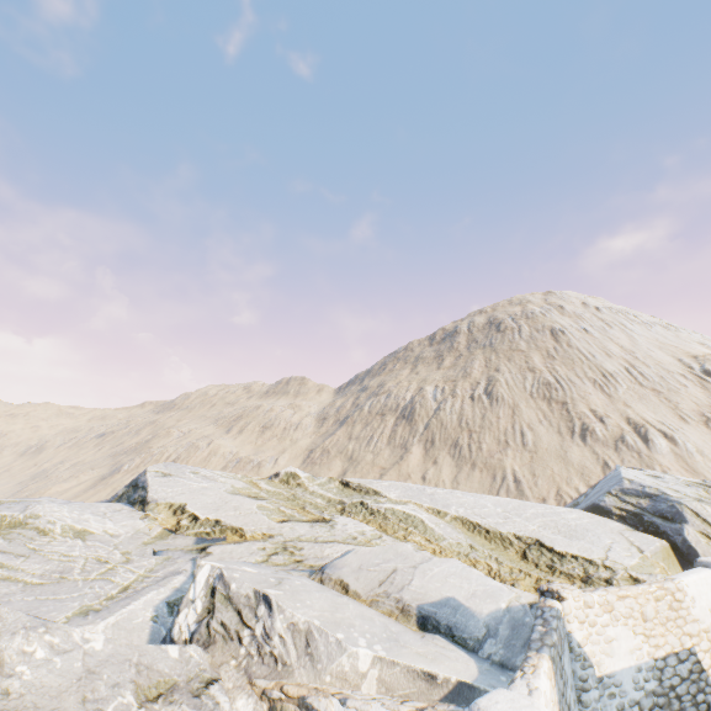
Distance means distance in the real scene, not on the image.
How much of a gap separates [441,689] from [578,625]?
4.54 m

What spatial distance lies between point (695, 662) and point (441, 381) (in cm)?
6331

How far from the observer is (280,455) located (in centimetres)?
7060

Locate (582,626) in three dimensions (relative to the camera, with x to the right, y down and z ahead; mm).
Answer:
(5041, 6051, 8812)

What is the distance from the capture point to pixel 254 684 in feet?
18.9

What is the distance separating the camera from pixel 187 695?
5138mm

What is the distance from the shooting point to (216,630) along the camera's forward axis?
6.20 meters

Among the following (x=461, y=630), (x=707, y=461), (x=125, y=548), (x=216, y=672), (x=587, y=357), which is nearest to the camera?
(x=216, y=672)

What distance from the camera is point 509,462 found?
1873 inches

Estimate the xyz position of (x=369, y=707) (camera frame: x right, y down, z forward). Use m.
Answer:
(0.17, 4.46, 5.02)

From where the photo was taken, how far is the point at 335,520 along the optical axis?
1380 cm

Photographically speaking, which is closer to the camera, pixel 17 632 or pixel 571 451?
pixel 17 632

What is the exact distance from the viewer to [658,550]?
15.3 metres

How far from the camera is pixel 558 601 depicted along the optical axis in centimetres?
887

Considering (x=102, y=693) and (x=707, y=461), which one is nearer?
(x=102, y=693)

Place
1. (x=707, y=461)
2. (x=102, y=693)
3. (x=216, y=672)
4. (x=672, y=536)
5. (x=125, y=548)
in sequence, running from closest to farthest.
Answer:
(x=102, y=693), (x=216, y=672), (x=125, y=548), (x=672, y=536), (x=707, y=461)

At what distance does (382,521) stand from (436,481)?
36330 millimetres

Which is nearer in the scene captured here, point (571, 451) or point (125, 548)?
point (125, 548)

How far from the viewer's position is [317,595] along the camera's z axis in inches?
279

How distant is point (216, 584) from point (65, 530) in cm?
727

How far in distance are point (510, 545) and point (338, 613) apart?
9876 millimetres

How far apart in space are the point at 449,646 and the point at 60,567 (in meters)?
9.06

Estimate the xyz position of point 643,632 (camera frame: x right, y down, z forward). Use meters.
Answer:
(7.04, 6.79, 9.67)
